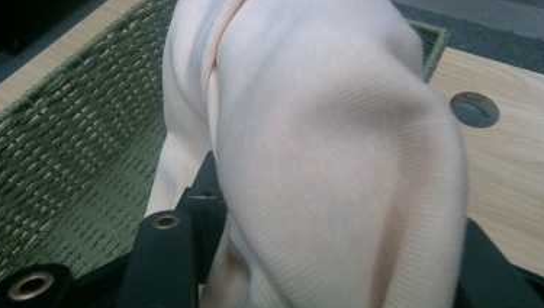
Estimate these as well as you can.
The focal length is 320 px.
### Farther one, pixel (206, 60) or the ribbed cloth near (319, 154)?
Pixel (206, 60)

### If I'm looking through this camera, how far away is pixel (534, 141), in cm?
32.1cm

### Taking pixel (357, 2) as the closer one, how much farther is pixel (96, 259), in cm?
21.3cm

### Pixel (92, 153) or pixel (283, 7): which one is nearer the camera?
Pixel (283, 7)

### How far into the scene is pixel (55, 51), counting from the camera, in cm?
43.4cm

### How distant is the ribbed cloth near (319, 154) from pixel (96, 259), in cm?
29.7cm

